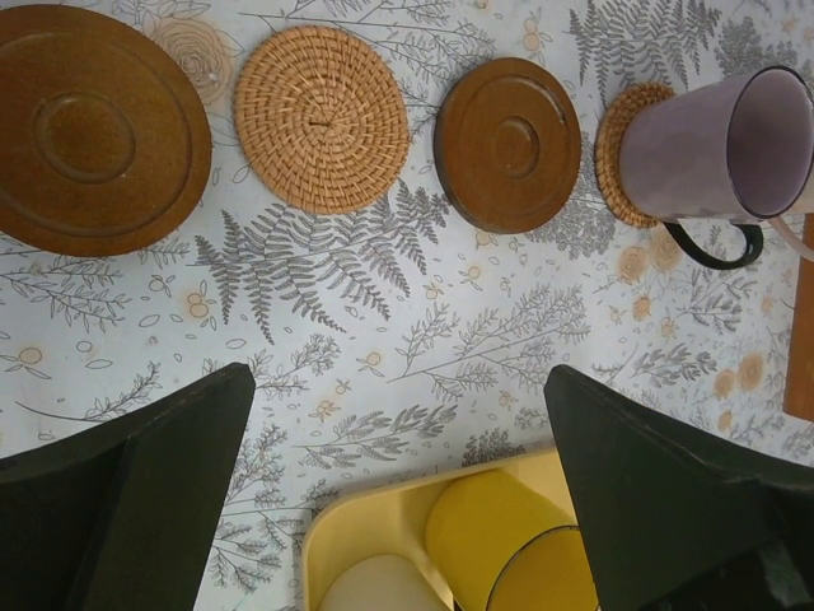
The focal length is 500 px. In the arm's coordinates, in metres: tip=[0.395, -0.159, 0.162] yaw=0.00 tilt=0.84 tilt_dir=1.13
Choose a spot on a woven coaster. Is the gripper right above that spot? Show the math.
Woven coaster: pixel (321, 113)
Where the gripper would land: (287, 313)
Offset right in the picture ≈ 0.019 m
Offset up in the picture ≈ 0.110 m
Picture right, in the arm's axes = (cos(yaw), sin(yaw)) = (cos(0.00), sin(0.00)) = (1.000, 0.000)
Picture up, in the arm's axes = (-sin(yaw), cos(yaw)) = (0.000, 1.000)
Move = offset right × picture right + offset up × picture up = 0.019 × (1.000, 0.000) + 0.110 × (0.000, 1.000) = (0.019, 0.110) m
Goal = tip + move = (0.395, -0.159) + (0.019, 0.110) = (0.414, -0.049) m
Length of the move = √(0.019² + 0.110²) = 0.112 m
Lined up (within 0.02 m)? 0.112 ≥ 0.02, so no
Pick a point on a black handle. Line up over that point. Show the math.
Black handle: pixel (753, 234)
Where the gripper would land: (287, 313)
Offset right in the picture ≈ 0.280 m
Offset up in the picture ≈ 0.047 m
Picture right, in the arm's axes = (cos(yaw), sin(yaw)) = (cos(0.00), sin(0.00)) = (1.000, 0.000)
Picture up, in the arm's axes = (-sin(yaw), cos(yaw)) = (0.000, 1.000)
Move = offset right × picture right + offset up × picture up = 0.280 × (1.000, 0.000) + 0.047 × (0.000, 1.000) = (0.280, 0.047) m
Goal = tip + move = (0.395, -0.159) + (0.280, 0.047) = (0.675, -0.112) m
Length of the move = √(0.280² + 0.047²) = 0.284 m
Lined up already (within 0.02 m)? 0.284 ≥ 0.02, so no
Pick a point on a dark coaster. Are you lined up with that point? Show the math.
Dark coaster: pixel (506, 127)
Where the gripper would land: (287, 313)
Offset right in the picture ≈ 0.140 m
Offset up in the picture ≈ 0.114 m
Picture right, in the arm's axes = (cos(yaw), sin(yaw)) = (cos(0.00), sin(0.00)) = (1.000, 0.000)
Picture up, in the arm's axes = (-sin(yaw), cos(yaw)) = (0.000, 1.000)
Move = offset right × picture right + offset up × picture up = 0.140 × (1.000, 0.000) + 0.114 × (0.000, 1.000) = (0.140, 0.114) m
Goal = tip + move = (0.395, -0.159) + (0.140, 0.114) = (0.535, -0.045) m
Length of the move = √(0.140² + 0.114²) = 0.181 m
Lined up (within 0.02 m)? 0.181 ≥ 0.02, so no
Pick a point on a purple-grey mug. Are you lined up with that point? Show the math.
Purple-grey mug: pixel (725, 149)
Where the gripper would land: (287, 313)
Offset right in the picture ≈ 0.228 m
Offset up in the picture ≈ 0.094 m
Picture right, in the arm's axes = (cos(yaw), sin(yaw)) = (cos(0.00), sin(0.00)) = (1.000, 0.000)
Picture up, in the arm's axes = (-sin(yaw), cos(yaw)) = (0.000, 1.000)
Move = offset right × picture right + offset up × picture up = 0.228 × (1.000, 0.000) + 0.094 × (0.000, 1.000) = (0.228, 0.094) m
Goal = tip + move = (0.395, -0.159) + (0.228, 0.094) = (0.623, -0.065) m
Length of the move = √(0.228² + 0.094²) = 0.247 m
Lined up (within 0.02 m)? 0.247 ≥ 0.02, so no
